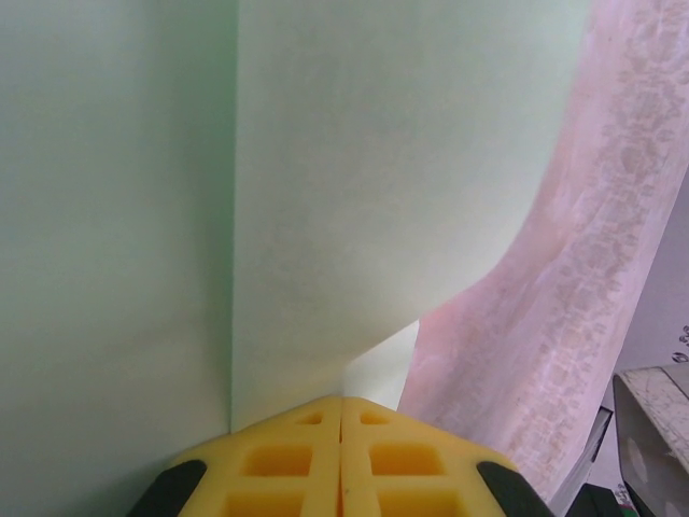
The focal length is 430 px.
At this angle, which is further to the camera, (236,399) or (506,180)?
(506,180)

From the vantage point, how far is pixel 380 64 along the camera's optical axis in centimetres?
7.2

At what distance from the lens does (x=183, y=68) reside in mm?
49

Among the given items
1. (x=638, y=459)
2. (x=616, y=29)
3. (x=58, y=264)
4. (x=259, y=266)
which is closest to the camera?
(x=58, y=264)

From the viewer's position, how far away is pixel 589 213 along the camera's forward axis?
0.190 meters

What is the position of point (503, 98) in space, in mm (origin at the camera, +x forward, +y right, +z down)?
(105, 41, -41)

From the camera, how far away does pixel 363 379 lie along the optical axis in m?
0.099

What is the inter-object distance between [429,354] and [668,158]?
27.4cm

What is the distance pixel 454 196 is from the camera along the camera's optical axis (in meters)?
0.103

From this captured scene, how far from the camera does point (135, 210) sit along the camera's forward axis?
5.1 cm

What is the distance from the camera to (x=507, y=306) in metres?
0.151

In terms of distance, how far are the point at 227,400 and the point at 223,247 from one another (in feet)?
0.089

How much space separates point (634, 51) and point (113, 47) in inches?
7.60

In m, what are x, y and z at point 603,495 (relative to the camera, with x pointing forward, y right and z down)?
(0.130, 0.083, 0.073)

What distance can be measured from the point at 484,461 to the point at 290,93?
62mm

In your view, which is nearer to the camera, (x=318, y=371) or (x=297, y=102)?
(x=297, y=102)

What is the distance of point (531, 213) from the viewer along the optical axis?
0.461ft

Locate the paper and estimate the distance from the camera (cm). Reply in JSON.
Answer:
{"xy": [355, 162], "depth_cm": 7.6}
